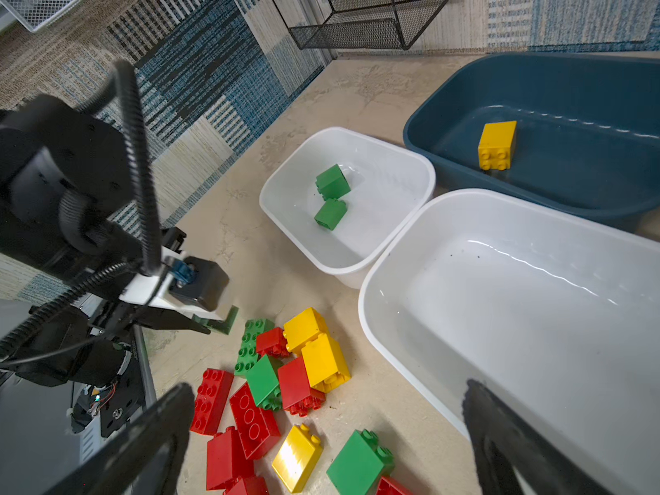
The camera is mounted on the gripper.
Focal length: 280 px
1. What depth does the camera see the blue tub @ column 579, row 185 at?
~277 mm
2. The gripper needs to line up with the blue tub @ column 579, row 185; what side-to-side move does that take?
253 mm right
3. Seen from my wrist camera, is the blue tub @ column 579, row 185 above or below my line, and how far?
11 mm up
